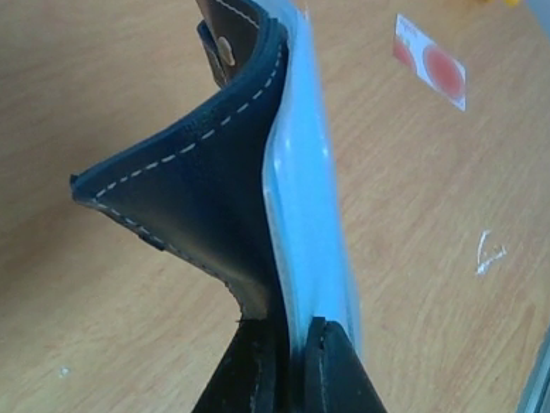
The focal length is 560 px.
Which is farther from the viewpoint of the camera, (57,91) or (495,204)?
(495,204)

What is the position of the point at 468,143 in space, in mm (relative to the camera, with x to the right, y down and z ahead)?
(157, -51, 443)

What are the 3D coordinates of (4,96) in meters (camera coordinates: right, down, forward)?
(-0.114, -0.047, 0.233)

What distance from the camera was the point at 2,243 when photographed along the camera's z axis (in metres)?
0.214

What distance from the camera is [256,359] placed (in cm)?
7.8

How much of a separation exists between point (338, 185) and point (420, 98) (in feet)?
0.447

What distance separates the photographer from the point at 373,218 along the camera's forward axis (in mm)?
344

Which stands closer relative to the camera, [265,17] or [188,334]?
[265,17]

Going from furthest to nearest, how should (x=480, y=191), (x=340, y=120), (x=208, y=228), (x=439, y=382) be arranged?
(x=480, y=191)
(x=340, y=120)
(x=439, y=382)
(x=208, y=228)

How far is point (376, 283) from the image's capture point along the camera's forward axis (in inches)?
12.86

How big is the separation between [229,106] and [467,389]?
31.4cm

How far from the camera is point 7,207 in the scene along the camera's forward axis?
220 mm

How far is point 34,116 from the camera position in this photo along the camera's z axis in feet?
0.781

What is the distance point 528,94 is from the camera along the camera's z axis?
54.6cm

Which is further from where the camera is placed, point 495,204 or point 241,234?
point 495,204

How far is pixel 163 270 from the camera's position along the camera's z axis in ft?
0.821

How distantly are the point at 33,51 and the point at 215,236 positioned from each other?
20.3 cm

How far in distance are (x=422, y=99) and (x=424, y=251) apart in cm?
12.9

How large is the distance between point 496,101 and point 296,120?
0.468m

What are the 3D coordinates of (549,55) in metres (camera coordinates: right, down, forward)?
(0.318, -0.174, 0.618)

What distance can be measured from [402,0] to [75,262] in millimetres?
361

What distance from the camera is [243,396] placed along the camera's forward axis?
69mm

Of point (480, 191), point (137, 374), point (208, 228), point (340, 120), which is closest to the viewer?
point (208, 228)
